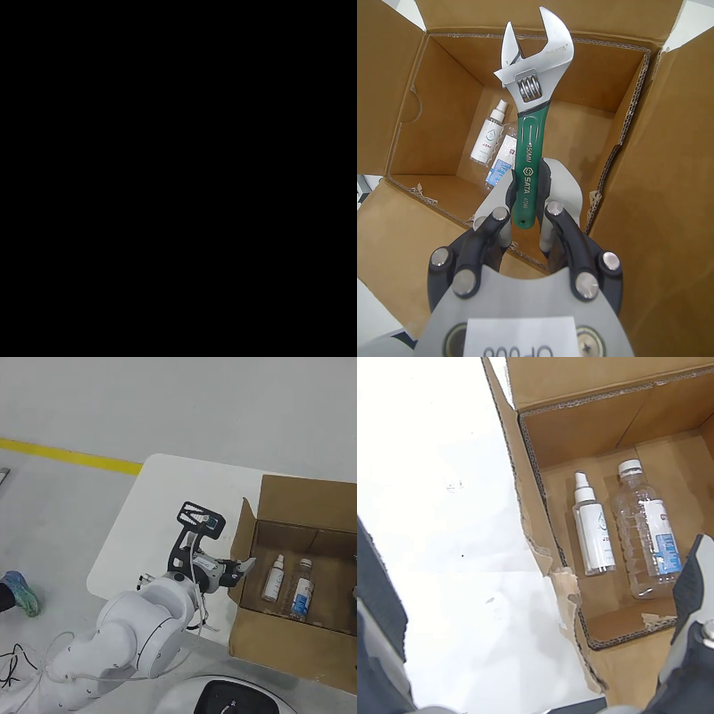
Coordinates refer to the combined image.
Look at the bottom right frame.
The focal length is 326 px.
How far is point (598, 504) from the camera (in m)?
0.427
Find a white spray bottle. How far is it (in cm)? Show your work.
Pixel: (594, 529)
Opposite edges: (581, 471), (601, 572)
Apparent span = √((601 − 581)² + (572 − 471)²) = 103 px
Actual span ≈ 13.8 cm
Depth = focal length × actual span / apparent span = 326 × 13.8 / 103 = 43.7 cm
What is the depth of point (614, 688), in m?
0.252
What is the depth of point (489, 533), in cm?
45.3
